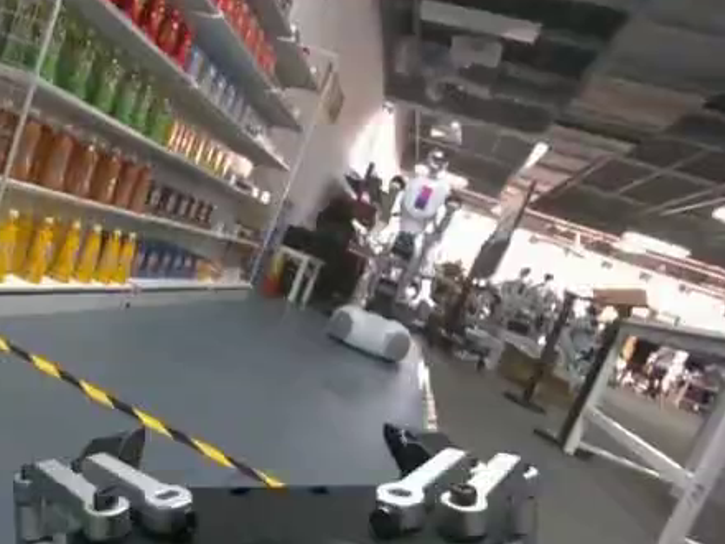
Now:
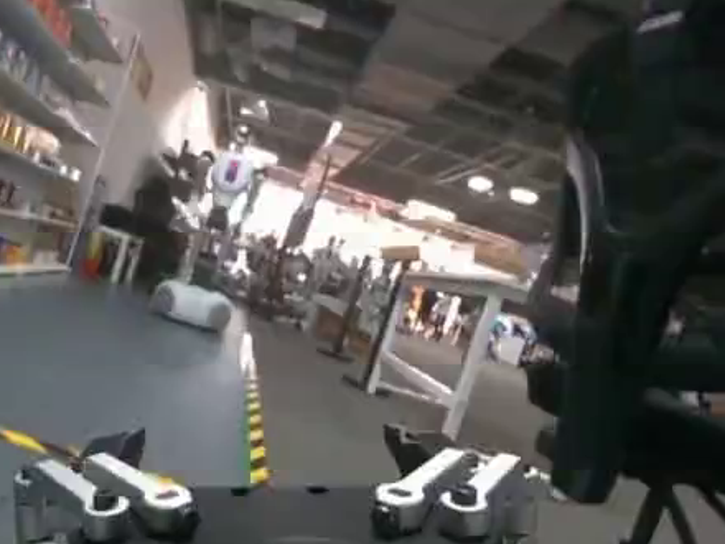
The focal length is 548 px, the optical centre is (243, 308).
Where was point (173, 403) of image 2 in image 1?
[351, 433]
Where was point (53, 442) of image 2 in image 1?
[240, 459]
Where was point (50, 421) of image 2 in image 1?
[237, 436]
